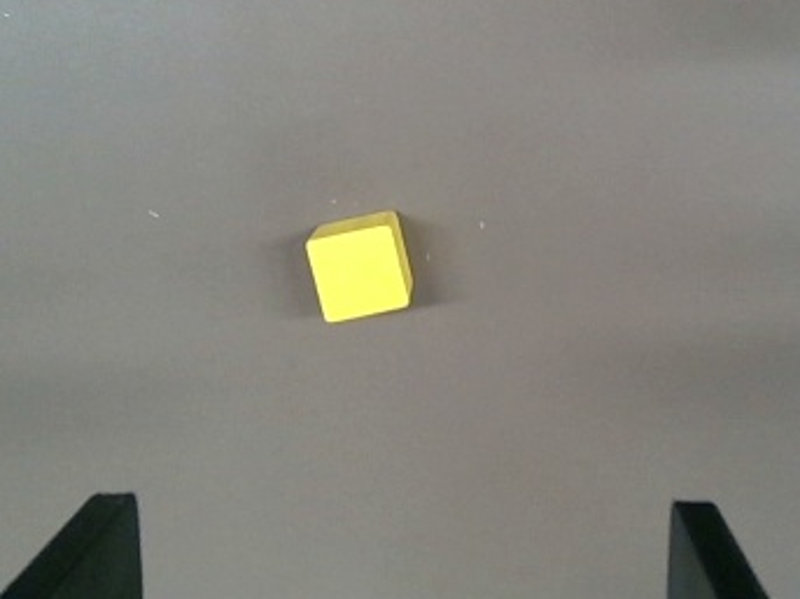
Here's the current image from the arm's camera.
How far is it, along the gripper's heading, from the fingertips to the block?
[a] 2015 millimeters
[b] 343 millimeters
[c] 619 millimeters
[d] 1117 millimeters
[b] 343 millimeters
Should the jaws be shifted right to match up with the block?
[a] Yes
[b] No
[b] No
